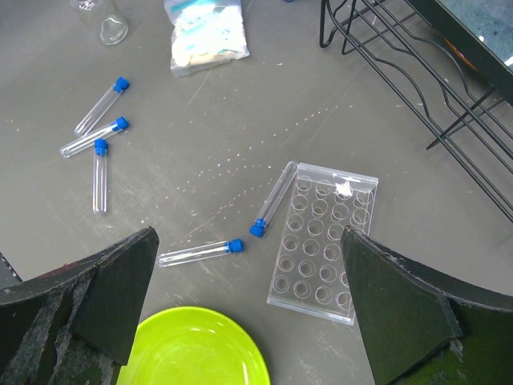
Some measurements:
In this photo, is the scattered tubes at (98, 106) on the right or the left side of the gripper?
left
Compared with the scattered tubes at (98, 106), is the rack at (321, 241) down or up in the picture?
down
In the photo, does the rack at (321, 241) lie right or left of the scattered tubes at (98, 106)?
right
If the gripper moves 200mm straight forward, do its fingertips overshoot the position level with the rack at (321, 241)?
yes
